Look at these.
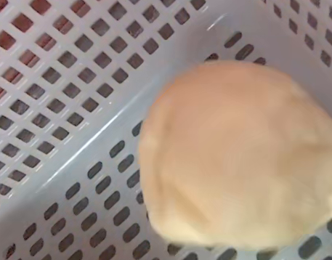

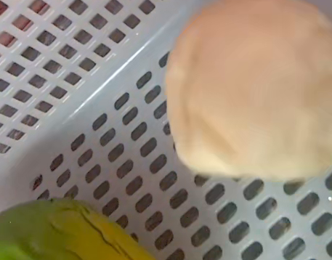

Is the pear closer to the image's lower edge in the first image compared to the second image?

yes

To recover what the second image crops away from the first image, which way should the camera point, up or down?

up

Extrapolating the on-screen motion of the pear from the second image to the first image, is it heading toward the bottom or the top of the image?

the bottom

